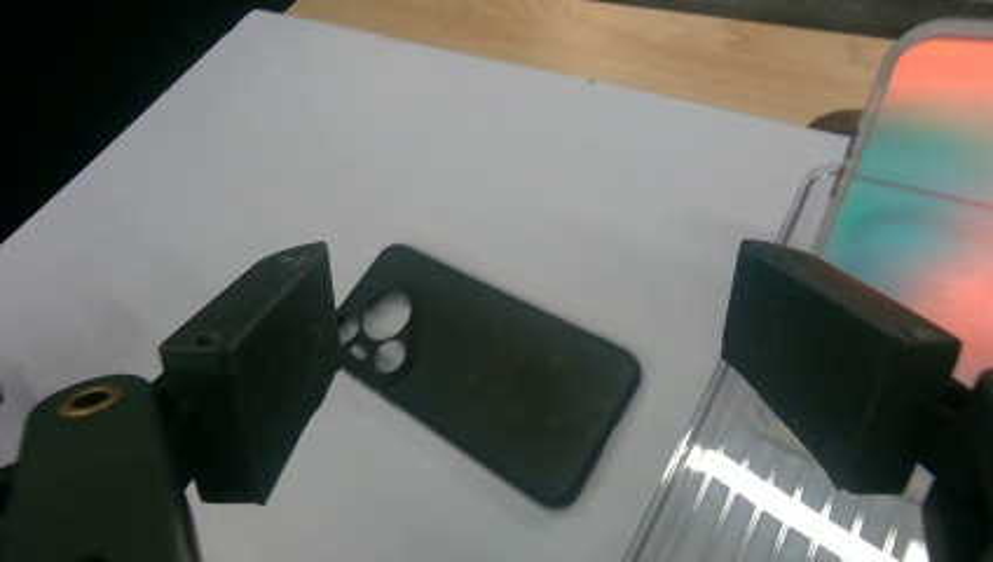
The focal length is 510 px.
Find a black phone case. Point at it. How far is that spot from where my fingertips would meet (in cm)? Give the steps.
Where the fingertips would meet: pixel (536, 310), depth ~ 11.2 cm
Black phone case: pixel (511, 380), depth ~ 24.0 cm
Forward = object depth - fingertip depth = 24.0 - 11.2 = 12.8 cm
Right of the fingertips ~ -0.1 cm
Down from the fingertips ~ 4.0 cm
Straight-line distance = sqrt(forward**2 + right**2 + down**2) = sqrt(12.8**2 + (-0.1)**2 + 4.0**2) = 13.4 cm
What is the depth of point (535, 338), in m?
0.247
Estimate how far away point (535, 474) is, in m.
0.216
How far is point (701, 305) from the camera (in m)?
0.240
